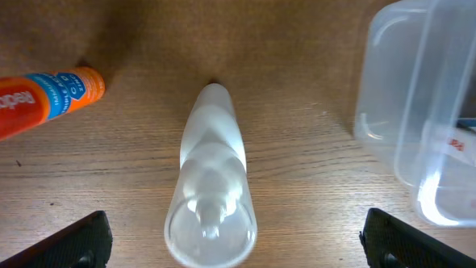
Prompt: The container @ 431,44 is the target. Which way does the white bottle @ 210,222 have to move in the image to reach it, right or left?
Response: Right

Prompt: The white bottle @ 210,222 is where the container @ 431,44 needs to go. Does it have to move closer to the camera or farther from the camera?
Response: Closer

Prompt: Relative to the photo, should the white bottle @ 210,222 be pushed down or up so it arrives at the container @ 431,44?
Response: Up

